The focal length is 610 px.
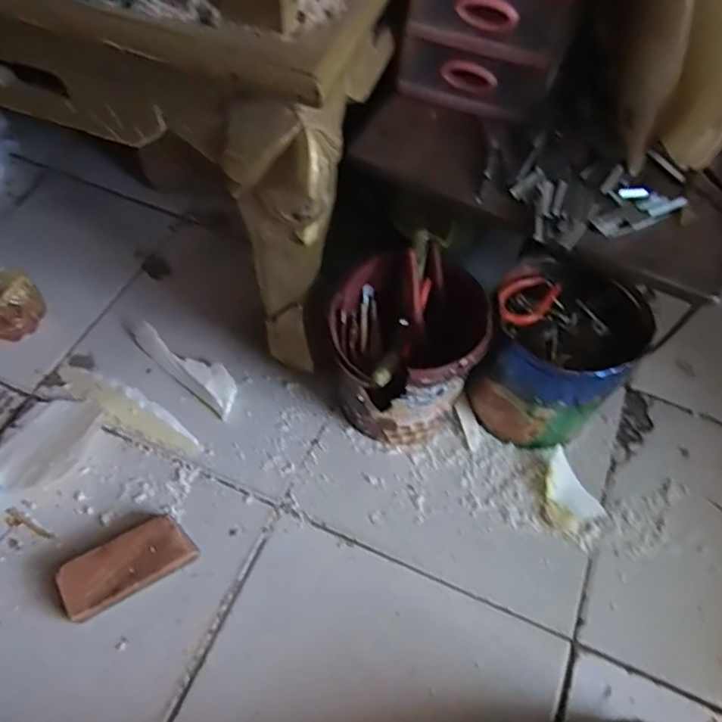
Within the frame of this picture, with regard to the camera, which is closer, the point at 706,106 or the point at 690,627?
the point at 706,106

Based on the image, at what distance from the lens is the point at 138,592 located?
54.3 centimetres

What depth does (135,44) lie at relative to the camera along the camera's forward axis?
15.22 inches

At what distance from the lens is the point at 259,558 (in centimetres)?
57.0

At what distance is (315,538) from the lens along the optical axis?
58.5 cm

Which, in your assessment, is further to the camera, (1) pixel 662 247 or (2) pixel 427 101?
(2) pixel 427 101

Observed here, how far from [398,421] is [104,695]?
0.343 meters

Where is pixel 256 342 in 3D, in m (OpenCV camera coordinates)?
(-0.119, -0.021, 0.690)

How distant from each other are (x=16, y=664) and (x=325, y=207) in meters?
0.457

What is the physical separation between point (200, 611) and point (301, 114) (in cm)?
42.5

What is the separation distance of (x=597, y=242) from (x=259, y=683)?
465 mm

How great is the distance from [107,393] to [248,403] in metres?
0.148

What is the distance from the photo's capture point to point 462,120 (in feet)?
1.872

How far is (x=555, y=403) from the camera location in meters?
0.571

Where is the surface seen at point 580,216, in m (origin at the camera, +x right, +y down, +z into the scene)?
(0.180, -0.118, 0.497)

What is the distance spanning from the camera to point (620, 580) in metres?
0.581

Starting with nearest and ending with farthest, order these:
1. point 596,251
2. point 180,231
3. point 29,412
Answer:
point 596,251 → point 29,412 → point 180,231

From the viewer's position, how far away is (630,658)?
546 millimetres

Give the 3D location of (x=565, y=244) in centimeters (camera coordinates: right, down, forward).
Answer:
(16.3, -9.2, 48.2)

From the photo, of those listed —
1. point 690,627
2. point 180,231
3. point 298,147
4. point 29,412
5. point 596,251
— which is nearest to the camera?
point 298,147

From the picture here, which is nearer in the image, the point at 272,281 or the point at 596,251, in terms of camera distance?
the point at 596,251

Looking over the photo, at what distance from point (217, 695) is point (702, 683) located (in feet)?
1.394

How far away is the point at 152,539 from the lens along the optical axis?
21.57 inches
